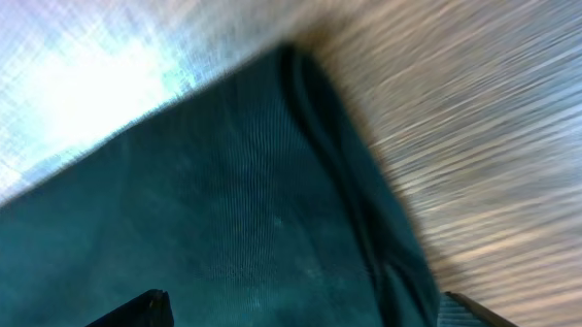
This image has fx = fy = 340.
The fingertips would draw level with the black cloth at pixel 229,207 after a forward move of 4.6cm.
Lining the jaws up with the black cloth at pixel 229,207 requires a translation of 3.0cm to the left and 0.7cm up.
